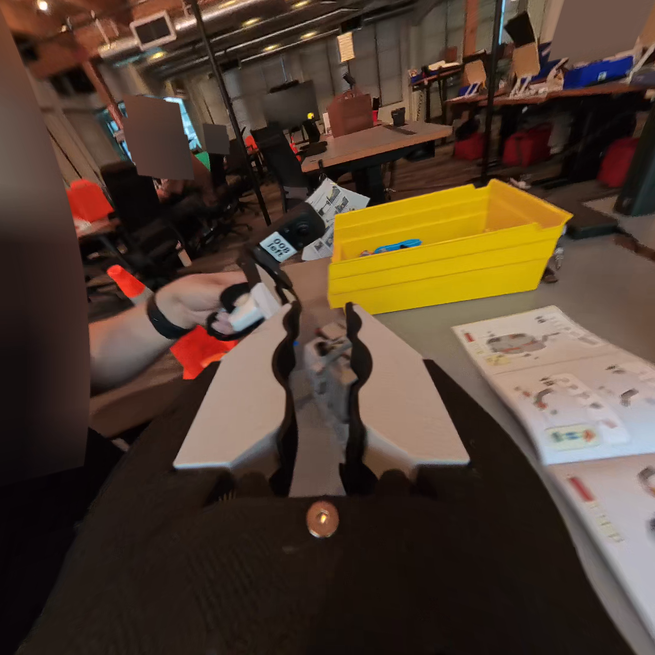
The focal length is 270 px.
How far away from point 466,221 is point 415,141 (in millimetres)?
1111

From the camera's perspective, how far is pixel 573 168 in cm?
238.8

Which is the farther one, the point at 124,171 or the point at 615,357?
the point at 124,171

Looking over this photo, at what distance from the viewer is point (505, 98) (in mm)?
2662

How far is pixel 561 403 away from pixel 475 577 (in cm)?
25.5

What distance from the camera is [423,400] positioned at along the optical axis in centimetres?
7.9

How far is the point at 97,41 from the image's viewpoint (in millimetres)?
4579

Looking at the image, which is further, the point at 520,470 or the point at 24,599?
the point at 24,599

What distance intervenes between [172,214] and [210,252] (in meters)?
0.65

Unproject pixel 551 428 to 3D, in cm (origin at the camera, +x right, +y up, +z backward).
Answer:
(17.8, -8.1, -21.8)

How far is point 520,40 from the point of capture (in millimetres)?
2407

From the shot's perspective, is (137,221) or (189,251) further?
(189,251)

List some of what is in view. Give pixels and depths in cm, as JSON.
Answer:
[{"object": "orange cone", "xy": [124, 279], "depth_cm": 98.3}, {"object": "yellow bin", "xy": [442, 270], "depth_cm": 36.1}, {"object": "open instruction booklet", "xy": [567, 390], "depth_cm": 23.9}]

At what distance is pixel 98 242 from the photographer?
2.16 meters

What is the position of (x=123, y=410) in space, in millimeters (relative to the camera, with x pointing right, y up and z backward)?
(-389, -159, -524)

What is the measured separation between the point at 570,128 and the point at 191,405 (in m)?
3.55

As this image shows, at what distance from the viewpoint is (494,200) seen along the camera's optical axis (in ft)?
1.52

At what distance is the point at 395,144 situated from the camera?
1352mm
